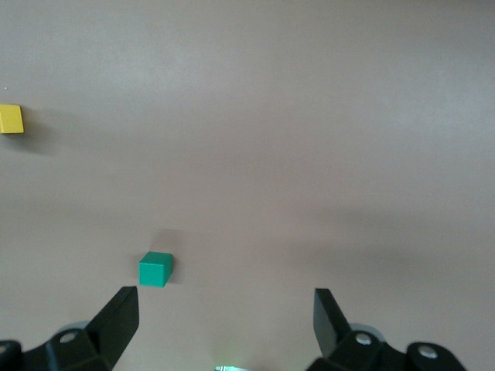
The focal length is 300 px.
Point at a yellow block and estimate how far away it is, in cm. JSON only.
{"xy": [11, 119], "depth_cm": 53.8}
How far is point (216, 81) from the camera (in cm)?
53.2
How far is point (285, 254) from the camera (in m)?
0.60
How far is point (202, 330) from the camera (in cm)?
64.6
